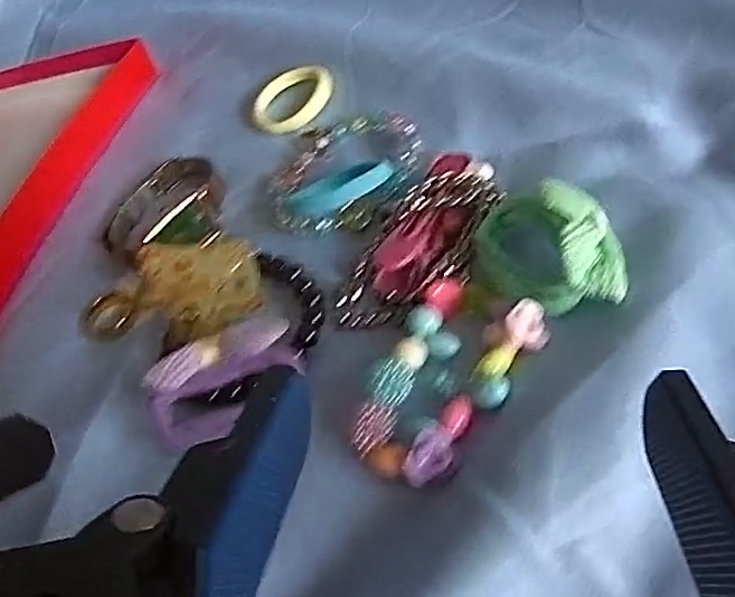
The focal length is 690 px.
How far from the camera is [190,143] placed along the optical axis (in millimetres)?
323

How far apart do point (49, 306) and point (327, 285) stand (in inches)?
5.41

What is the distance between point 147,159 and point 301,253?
0.13 meters

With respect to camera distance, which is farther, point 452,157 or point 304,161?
point 304,161

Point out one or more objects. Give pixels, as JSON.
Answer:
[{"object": "bead bracelet", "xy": [435, 386]}]

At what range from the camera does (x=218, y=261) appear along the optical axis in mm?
227

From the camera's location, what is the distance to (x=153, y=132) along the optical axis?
0.35 meters

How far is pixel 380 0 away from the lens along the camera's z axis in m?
0.33

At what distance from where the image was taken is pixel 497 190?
225mm

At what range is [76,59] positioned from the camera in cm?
40.8

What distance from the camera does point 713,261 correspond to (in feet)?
0.57

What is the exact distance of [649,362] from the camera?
0.16 metres

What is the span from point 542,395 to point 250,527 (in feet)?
0.32

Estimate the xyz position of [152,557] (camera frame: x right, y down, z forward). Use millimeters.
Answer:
(-27, 32, 78)

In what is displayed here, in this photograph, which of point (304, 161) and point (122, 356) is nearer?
point (122, 356)

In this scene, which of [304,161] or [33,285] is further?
[33,285]

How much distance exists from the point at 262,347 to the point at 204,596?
0.13m

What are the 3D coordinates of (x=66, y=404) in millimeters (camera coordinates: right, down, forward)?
(-111, 41, 235)
